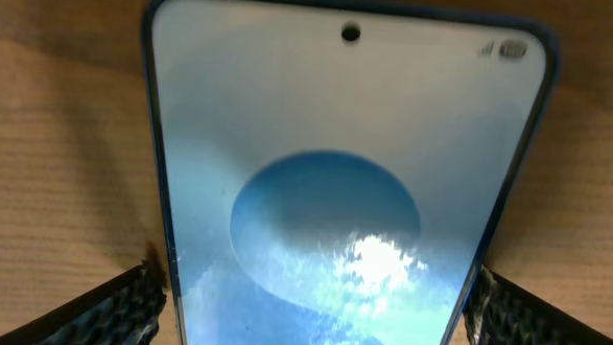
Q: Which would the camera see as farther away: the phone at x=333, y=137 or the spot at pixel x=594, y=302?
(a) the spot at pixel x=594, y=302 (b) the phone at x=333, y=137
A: a
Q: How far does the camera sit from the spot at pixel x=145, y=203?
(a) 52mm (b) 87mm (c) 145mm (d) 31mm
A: b
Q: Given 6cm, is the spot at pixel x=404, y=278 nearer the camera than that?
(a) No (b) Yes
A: a
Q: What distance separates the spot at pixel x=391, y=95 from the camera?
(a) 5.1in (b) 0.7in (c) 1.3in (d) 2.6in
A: d
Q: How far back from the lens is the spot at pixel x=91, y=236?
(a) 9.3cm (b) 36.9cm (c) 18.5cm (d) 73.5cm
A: a
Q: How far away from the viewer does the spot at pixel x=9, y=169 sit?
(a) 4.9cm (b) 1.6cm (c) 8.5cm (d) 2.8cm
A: c
